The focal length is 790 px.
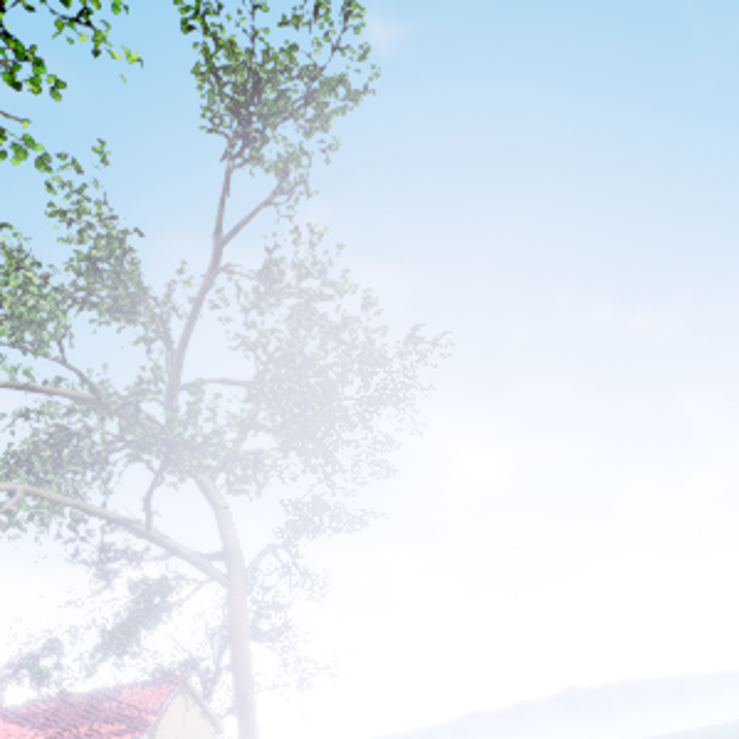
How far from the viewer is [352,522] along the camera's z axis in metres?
49.2

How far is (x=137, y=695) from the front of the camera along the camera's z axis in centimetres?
4181

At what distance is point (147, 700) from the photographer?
41136 mm

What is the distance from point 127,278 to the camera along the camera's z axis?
3622cm

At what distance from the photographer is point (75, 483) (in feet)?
142
